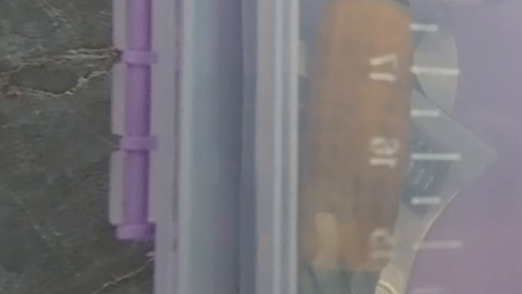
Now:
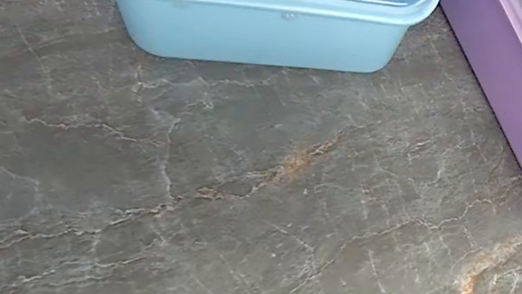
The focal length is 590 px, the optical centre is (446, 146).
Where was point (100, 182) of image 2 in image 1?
out of view
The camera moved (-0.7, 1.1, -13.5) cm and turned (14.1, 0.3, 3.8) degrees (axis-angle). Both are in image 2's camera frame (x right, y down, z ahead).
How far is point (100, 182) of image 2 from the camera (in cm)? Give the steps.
In image 1: out of view, so can't triangulate
Depth: about 28.1 cm
